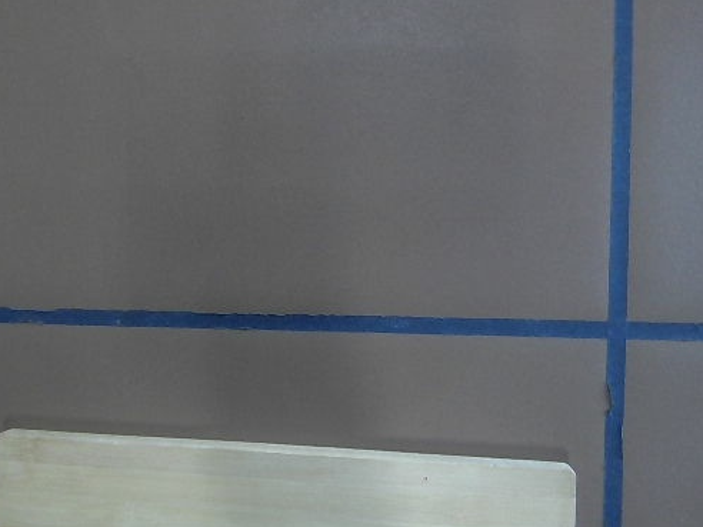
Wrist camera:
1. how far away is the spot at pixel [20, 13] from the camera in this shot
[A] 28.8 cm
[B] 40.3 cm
B
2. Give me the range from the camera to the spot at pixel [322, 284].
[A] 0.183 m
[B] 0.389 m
B
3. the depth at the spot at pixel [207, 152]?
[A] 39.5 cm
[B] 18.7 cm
A
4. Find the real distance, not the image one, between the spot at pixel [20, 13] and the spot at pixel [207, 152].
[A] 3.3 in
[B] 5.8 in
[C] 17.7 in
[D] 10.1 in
B
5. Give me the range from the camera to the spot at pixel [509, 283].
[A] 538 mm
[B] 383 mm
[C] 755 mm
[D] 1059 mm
B
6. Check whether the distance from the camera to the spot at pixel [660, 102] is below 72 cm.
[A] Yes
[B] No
A
